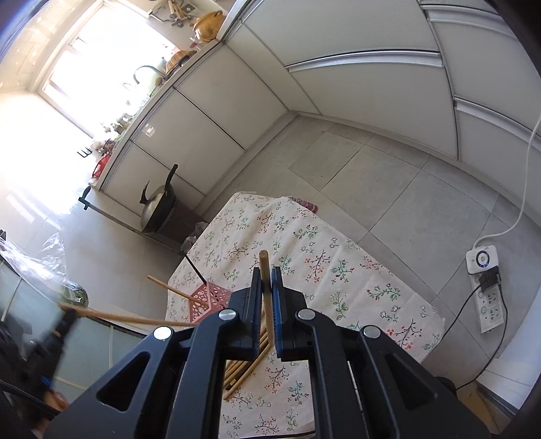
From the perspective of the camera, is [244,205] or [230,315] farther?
[244,205]

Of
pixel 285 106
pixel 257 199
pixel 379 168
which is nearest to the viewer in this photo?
pixel 257 199

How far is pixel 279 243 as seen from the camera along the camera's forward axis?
45.4cm

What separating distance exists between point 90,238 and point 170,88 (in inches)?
36.90

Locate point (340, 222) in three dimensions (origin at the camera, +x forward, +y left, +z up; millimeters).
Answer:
(701, -257, 4)

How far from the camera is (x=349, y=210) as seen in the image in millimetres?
698

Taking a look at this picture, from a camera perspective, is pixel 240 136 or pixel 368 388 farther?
pixel 240 136

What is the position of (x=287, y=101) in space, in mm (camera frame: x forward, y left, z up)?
(1153, -127, 767)

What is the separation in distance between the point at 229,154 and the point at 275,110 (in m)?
0.433

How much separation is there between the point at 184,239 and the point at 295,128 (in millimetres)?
997

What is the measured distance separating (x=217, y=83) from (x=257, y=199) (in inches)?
35.39

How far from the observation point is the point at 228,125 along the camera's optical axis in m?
1.195

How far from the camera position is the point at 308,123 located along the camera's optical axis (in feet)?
3.875

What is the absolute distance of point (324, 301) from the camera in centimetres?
32.0

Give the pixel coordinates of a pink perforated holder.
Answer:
(208, 298)

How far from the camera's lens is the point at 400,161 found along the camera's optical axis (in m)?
0.634

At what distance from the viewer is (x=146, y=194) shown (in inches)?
44.99

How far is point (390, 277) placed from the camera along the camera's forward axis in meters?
0.280
